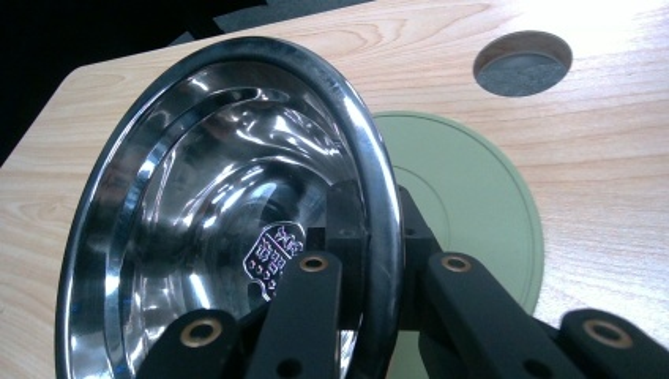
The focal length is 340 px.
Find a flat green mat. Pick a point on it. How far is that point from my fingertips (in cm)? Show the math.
Where the fingertips would meet: at (361, 209), depth ≈ 11.2 cm
Flat green mat: at (466, 213), depth ≈ 16.4 cm
Forward = object depth - fingertip depth = 16.4 - 11.2 = 5.2 cm
Right of the fingertips ≈ 5.5 cm
Down from the fingertips ≈ 0.5 cm
Distance = √(forward² + right² + down²) = √(5.2² + 5.5² + 0.5²) = 7.6 cm
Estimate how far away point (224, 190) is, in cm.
17.9
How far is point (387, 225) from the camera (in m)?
0.079
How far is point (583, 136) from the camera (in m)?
0.163
